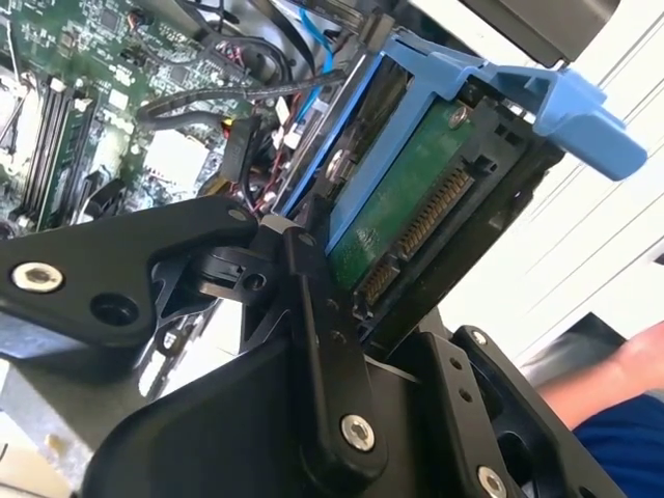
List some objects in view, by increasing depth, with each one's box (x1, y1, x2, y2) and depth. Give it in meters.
- green memory module: [329, 100, 475, 305], 0.102 m
- black cable: [136, 70, 345, 131], 0.186 m
- blue cable: [295, 7, 333, 122], 0.202 m
- black cable: [174, 0, 293, 82], 0.311 m
- black cable: [132, 26, 212, 66], 0.320 m
- green motherboard: [0, 0, 255, 203], 0.321 m

